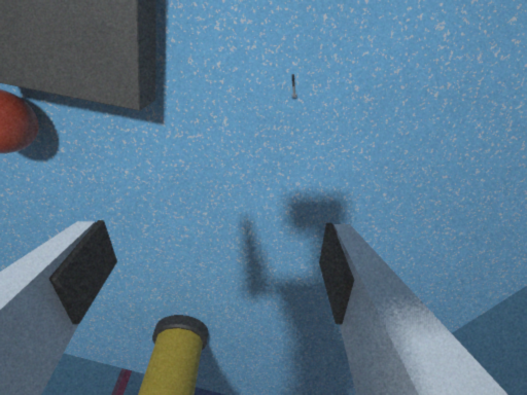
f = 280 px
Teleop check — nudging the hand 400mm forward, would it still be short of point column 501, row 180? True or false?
False
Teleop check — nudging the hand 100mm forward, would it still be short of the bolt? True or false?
True
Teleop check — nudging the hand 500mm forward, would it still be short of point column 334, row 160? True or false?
False
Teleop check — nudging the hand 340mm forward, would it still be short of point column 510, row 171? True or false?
False
